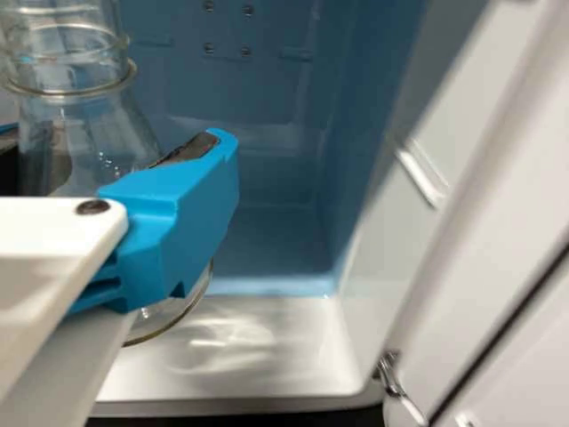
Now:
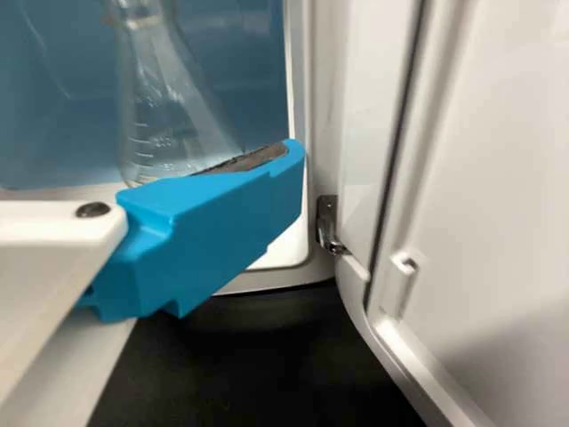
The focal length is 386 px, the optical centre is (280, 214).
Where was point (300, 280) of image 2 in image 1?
[349, 407]
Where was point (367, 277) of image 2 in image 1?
[424, 424]
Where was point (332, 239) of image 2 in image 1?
[393, 385]
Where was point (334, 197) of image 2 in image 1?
[399, 352]
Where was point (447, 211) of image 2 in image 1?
[512, 403]
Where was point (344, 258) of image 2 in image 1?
[402, 402]
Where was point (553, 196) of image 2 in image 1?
out of view
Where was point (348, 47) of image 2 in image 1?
[443, 275]
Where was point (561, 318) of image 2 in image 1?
out of view
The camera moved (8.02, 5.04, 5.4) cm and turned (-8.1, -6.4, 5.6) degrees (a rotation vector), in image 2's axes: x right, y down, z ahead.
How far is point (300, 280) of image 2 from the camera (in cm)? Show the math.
In image 1: (349, 407)
Lens distortion: small
With the camera's turn undone = (349, 407) rotated by (8.1, 6.4, -5.6) degrees = (405, 338)
Parallax in x = 405 - 300 = 105 px
Pixels from centre = 405 - 280 = 125 px
Depth = (focal length · move right - pixels from centre · move ahead) / parallax = (386 · 8.02 - 125 · 5.4) / 105 = (3095.72 - 675) / 105 = 2420.72 / 105 = 23.1 cm
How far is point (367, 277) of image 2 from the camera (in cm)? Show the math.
In image 1: (424, 424)
Lens distortion: small
With the camera's turn undone = (424, 424) rotated by (8.1, 6.4, -5.6) degrees = (482, 350)
Parallax in x = 482 - 367 = 115 px
Pixels from centre = 482 - 280 = 202 px
Depth = (focal length · move right - pixels from centre · move ahead) / parallax = (386 · 8.02 - 202 · 5.4) / 115 = (3095.72 - 1090.8) / 115 = 2004.92 / 115 = 17.4 cm
